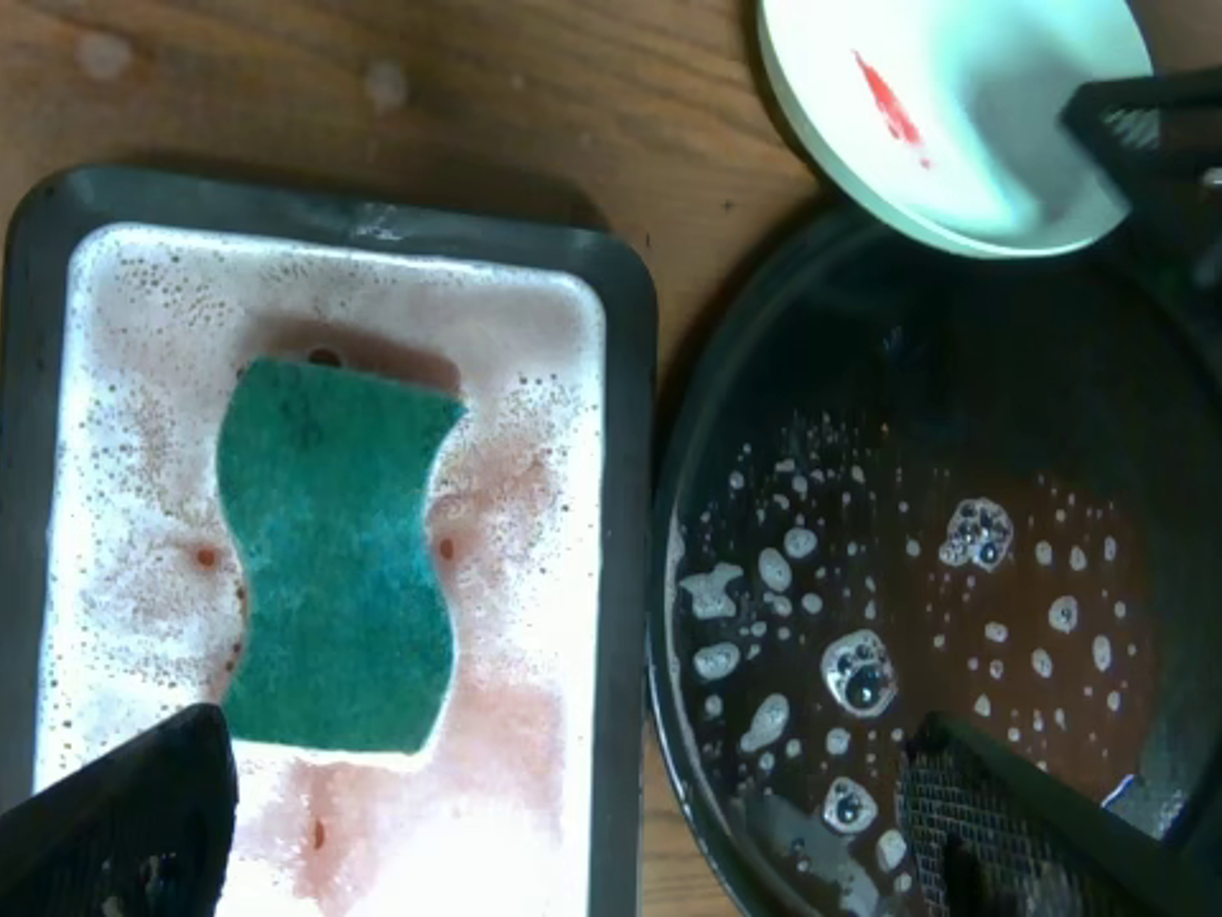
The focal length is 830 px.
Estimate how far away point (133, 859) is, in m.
0.07
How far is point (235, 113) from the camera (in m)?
0.27
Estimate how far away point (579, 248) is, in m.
0.29
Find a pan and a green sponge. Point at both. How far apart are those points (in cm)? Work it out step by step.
Pan: at (29, 510), depth ≈ 24.1 cm
Green sponge: at (339, 554), depth ≈ 25.1 cm
Difference in the image plane ≈ 9.0 cm
Depth difference = 25.1 − 24.1 = 1.0 cm
Distance = √(difference in the image plane² + depth difference²) = √(9.0² + 1.0²) = 9.1 cm
